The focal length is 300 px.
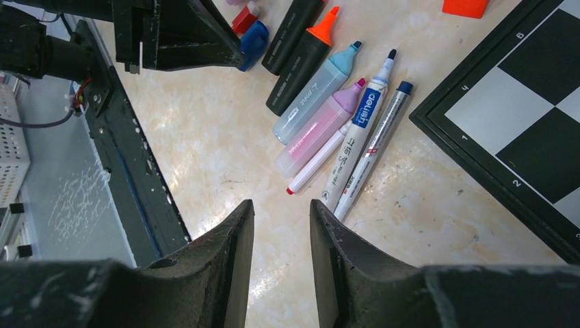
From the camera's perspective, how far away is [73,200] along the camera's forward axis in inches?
21.53

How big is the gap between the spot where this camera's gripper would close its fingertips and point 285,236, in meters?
0.130

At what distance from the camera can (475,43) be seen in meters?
0.187

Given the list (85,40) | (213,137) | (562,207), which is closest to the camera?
(562,207)

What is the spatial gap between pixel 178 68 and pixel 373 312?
0.822ft

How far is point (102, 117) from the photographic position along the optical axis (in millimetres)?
486

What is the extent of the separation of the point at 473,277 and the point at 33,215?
897 mm

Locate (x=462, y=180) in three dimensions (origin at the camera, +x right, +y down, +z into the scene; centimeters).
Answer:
(11.1, 0.9, 19.0)

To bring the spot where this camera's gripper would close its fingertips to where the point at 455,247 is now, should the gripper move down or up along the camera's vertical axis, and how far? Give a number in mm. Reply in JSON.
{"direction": "down", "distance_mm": 33}

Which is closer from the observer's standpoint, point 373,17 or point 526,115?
point 526,115

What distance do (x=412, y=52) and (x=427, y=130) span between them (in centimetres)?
6.4

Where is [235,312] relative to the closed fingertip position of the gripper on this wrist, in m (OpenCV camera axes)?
(-0.013, 0.024, -0.060)

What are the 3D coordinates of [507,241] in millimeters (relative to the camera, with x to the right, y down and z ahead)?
(130, 45, 175)

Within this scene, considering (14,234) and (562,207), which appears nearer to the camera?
(562,207)

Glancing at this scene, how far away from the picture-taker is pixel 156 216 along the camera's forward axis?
1.289 feet

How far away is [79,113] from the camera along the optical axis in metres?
0.538

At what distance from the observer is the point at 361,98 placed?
229 millimetres

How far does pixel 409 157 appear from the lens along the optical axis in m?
0.209

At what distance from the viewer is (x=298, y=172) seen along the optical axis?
0.851ft

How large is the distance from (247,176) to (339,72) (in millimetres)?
136

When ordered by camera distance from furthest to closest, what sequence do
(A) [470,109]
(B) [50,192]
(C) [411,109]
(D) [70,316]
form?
(B) [50,192]
(C) [411,109]
(A) [470,109]
(D) [70,316]

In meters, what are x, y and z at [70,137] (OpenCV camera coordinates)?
(-0.425, -0.056, 0.565)

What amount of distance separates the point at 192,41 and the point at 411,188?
204 mm

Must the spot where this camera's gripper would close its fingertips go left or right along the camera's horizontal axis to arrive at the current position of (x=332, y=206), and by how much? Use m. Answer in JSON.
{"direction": "right", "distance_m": 0.037}

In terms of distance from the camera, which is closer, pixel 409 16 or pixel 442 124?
pixel 442 124

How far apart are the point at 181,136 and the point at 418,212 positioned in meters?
0.284

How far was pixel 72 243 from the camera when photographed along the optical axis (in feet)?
1.779
